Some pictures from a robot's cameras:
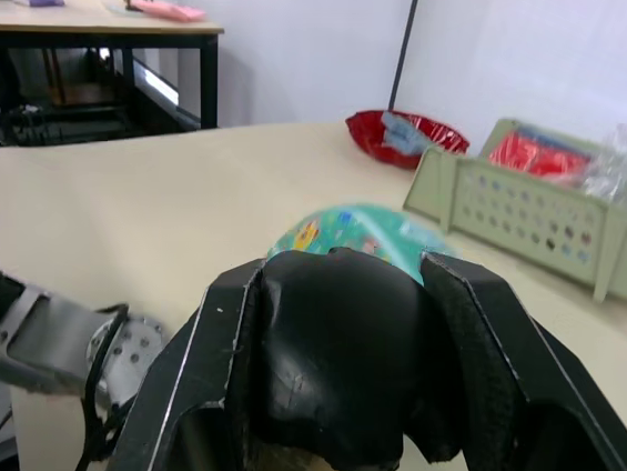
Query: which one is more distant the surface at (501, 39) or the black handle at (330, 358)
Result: The surface at (501, 39).
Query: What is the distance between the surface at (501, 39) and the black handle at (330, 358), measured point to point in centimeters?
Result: Roughly 93.5 centimeters.
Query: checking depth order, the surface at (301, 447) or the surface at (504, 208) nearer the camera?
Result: The surface at (301, 447).
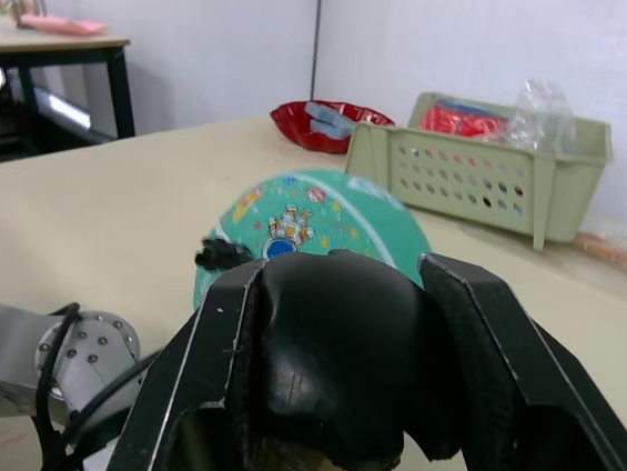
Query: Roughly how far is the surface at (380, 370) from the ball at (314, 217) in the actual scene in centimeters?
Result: Roughly 20.2 centimeters.
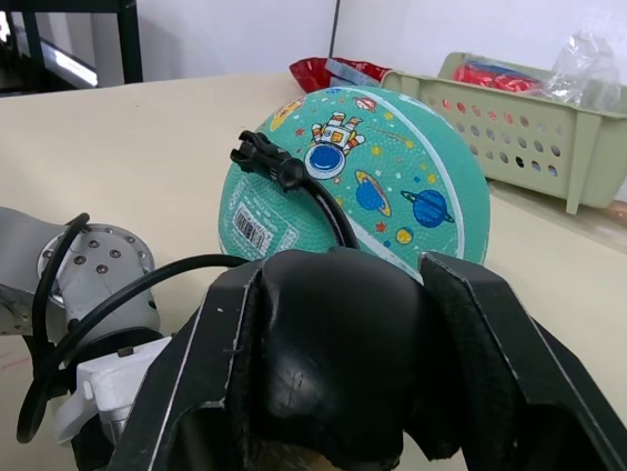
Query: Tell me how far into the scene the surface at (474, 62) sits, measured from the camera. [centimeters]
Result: Roughly 69.6 centimeters.
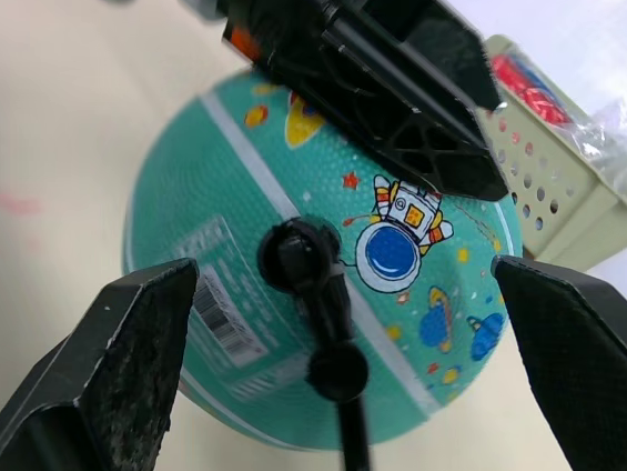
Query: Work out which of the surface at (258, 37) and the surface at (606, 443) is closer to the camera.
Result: The surface at (606, 443).
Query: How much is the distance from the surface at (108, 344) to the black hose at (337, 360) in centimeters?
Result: Roughly 5.5 centimeters.
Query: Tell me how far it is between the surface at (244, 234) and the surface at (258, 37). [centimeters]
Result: Roughly 5.5 centimeters.
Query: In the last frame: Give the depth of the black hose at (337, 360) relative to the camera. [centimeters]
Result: Roughly 10.1 centimeters.
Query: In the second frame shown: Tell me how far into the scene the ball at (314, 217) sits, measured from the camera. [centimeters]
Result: Roughly 26.6 centimeters.
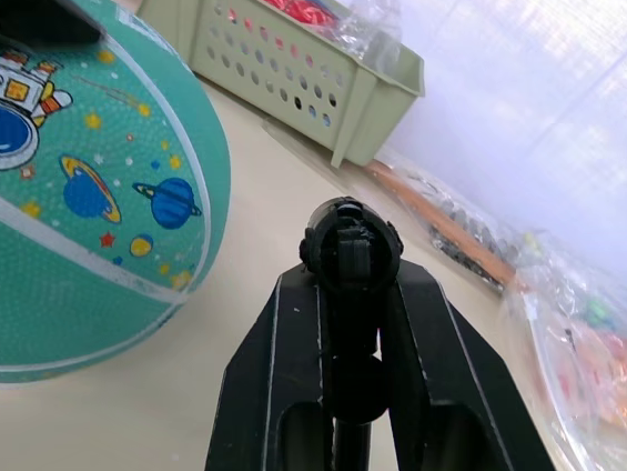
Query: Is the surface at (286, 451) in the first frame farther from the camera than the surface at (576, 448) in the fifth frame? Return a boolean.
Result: False
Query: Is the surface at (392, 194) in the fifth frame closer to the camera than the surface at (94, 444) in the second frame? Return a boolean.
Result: False
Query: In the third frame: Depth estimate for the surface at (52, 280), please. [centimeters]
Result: Roughly 20.1 centimeters.
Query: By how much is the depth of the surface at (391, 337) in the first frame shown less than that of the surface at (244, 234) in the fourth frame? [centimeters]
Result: 4.6 centimeters.
